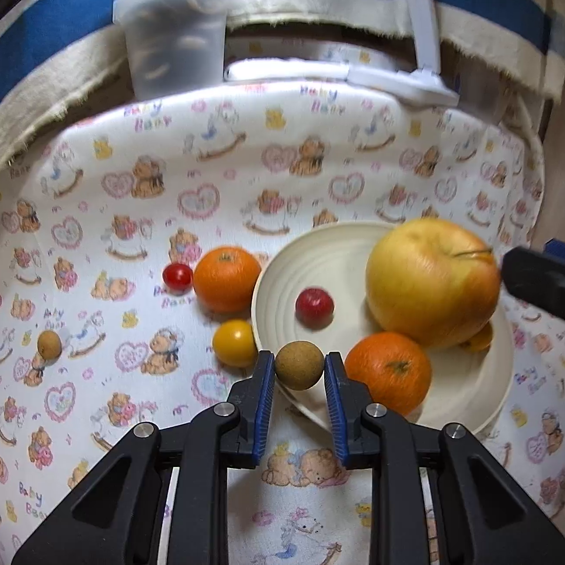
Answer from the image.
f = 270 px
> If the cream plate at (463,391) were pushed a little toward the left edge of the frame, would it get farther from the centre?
no
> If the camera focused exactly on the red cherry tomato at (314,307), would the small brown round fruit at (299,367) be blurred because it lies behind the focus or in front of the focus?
in front of the focus
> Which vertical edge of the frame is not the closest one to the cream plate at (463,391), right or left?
left
